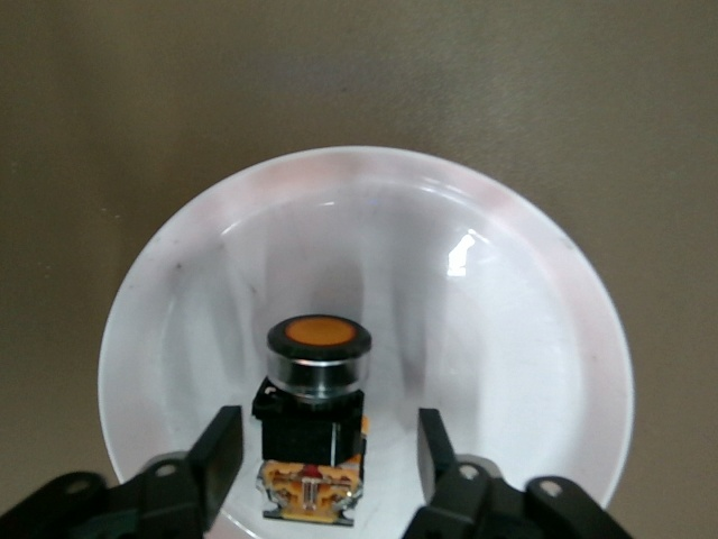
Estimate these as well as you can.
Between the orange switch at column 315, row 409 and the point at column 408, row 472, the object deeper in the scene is the point at column 408, row 472.
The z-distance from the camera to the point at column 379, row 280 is 6.2 inches.
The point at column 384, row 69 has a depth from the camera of 5.7 inches.
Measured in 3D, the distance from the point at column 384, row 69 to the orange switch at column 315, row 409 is 4.5 inches.
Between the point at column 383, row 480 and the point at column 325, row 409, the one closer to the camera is the point at column 325, row 409.
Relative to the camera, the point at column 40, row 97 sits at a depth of 6.0 inches.
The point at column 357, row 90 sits 5.8 inches from the camera.
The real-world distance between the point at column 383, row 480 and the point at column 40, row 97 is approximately 7.5 inches.
